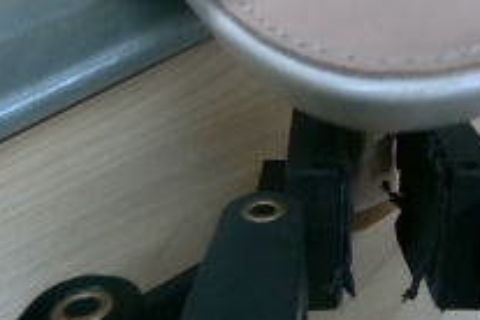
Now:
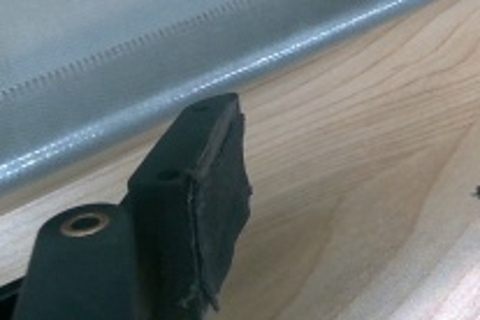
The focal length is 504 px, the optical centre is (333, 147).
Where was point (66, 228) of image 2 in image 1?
on the gripper
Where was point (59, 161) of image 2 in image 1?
out of view
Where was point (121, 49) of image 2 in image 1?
out of view
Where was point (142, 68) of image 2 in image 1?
out of view
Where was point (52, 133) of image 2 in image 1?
out of view
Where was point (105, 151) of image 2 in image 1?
out of view
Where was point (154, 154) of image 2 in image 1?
on the gripper
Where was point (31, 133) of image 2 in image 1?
out of view
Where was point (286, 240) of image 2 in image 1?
hidden
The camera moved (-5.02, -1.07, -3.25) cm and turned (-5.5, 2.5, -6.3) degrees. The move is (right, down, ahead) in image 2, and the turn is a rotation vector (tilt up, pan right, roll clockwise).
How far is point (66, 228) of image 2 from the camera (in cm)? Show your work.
Match in image 1: it moves with the camera, so can't triangulate
Estimated depth ≈ 7.2 cm
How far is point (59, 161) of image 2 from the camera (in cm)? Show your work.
Match in image 1: out of view, so can't triangulate
Estimated depth ≈ 14.3 cm
